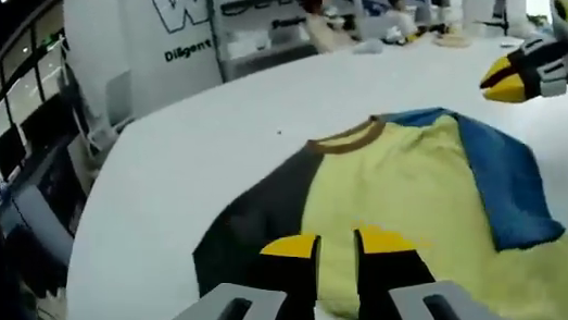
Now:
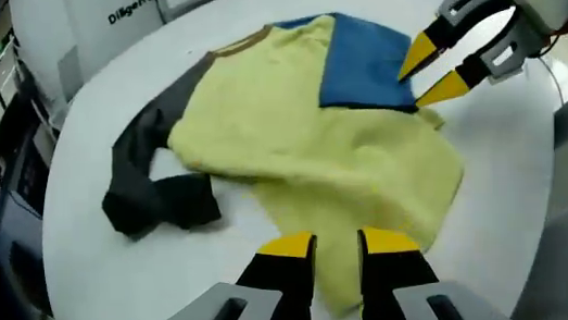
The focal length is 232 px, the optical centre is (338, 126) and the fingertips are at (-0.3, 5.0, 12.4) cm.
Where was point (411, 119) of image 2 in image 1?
[557, 247]
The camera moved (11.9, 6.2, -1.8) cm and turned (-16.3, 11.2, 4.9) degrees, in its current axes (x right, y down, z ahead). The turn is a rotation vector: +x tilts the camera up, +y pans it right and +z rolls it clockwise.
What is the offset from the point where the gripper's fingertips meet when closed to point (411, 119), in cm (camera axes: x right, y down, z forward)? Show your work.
In image 1: (557, 247)
Lens distortion: too large to triangulate
Depth by eye ≈ 19.2 cm
Right of the camera ≈ 6.2 cm
Down from the camera ≈ -0.6 cm
From the fingertips = (right, down, depth) − fingertips = (6.2, -0.6, 19.2) − (-0.3, 5.0, 12.4) = (6.5, -5.6, 6.8) cm
Between the fingers? no
